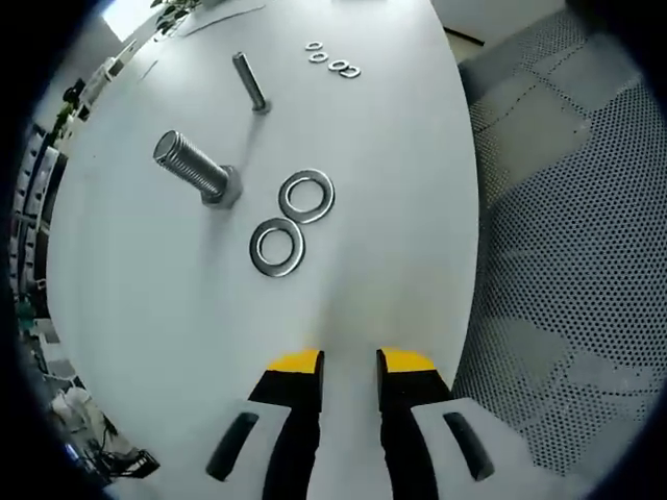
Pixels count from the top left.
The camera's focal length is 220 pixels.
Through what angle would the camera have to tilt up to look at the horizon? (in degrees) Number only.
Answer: 81
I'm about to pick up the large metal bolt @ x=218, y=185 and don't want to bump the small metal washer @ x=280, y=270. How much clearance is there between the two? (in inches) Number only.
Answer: 1.0
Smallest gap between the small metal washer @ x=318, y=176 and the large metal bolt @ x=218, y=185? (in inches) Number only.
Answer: 1.1
